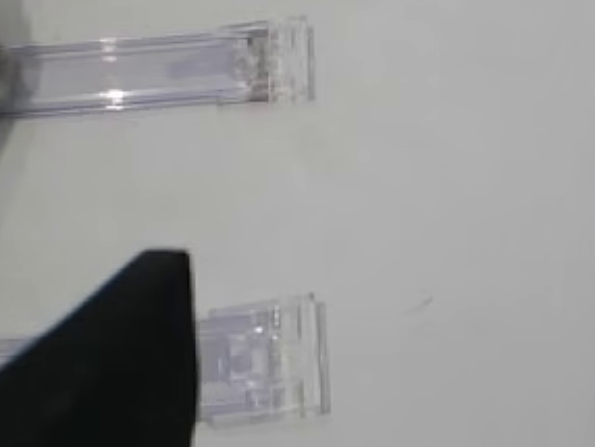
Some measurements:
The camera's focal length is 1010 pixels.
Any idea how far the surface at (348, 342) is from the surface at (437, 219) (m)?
0.056 metres.
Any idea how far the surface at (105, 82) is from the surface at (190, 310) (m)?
0.303 metres.
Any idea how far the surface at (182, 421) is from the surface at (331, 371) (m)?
0.225 metres.
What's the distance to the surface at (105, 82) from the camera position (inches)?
16.2 inches.
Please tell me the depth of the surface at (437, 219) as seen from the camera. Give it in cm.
36.5 centimetres.
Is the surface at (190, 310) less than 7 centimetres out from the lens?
No.
